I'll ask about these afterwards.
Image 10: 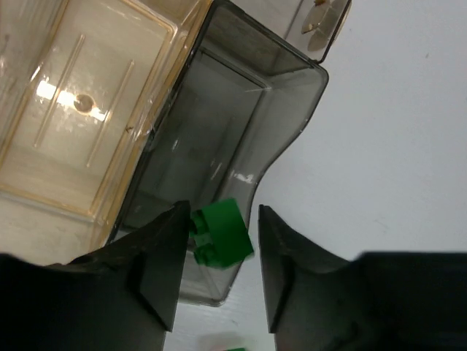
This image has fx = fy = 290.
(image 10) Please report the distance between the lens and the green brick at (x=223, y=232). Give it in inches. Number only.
5.6

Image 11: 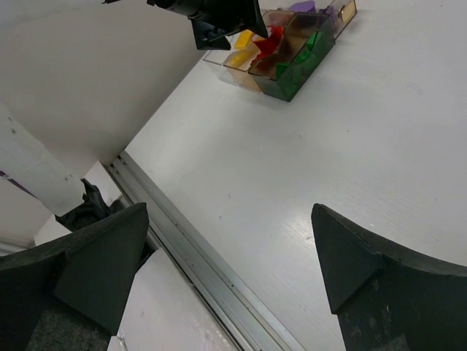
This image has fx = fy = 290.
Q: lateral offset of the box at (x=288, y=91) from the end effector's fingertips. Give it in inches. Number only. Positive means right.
3.7

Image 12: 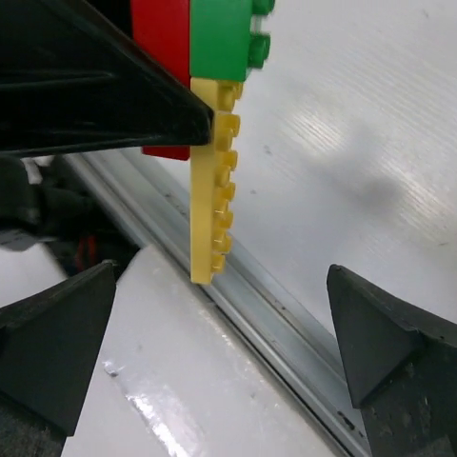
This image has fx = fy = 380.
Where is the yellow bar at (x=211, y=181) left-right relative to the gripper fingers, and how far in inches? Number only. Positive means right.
-0.1

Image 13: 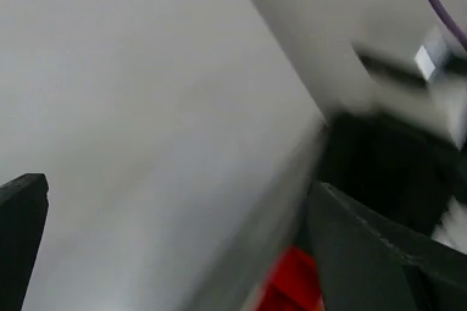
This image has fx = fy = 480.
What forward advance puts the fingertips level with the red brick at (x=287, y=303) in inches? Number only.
0.8

